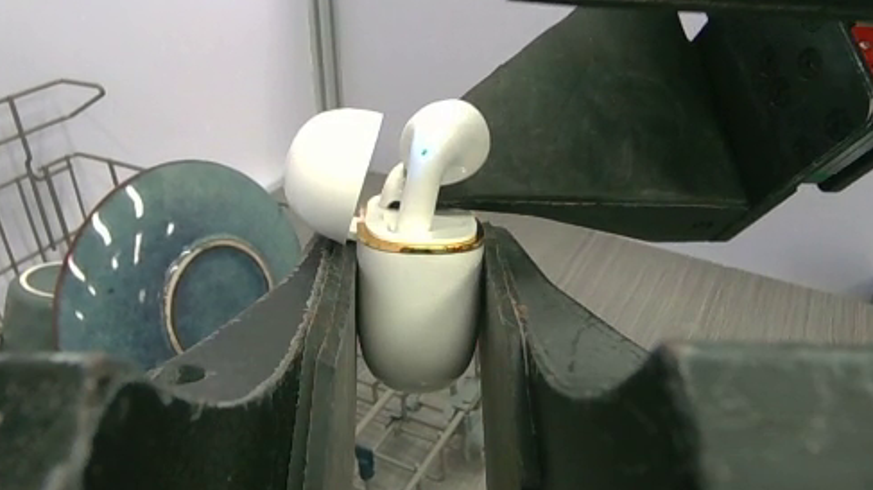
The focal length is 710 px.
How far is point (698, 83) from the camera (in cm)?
16.4
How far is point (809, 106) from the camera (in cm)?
13.7
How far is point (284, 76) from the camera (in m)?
0.96
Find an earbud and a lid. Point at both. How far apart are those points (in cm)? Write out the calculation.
Earbud: pixel (445, 142), depth ~ 12.2 cm
Lid: pixel (334, 144), depth ~ 11.6 cm
Difference across the image ~ 1.8 cm
Depth difference = 12.2 - 11.6 = 0.6 cm
Total distance = sqrt(difference across the image**2 + depth difference**2) = sqrt(1.8**2 + 0.6**2) = 1.9 cm
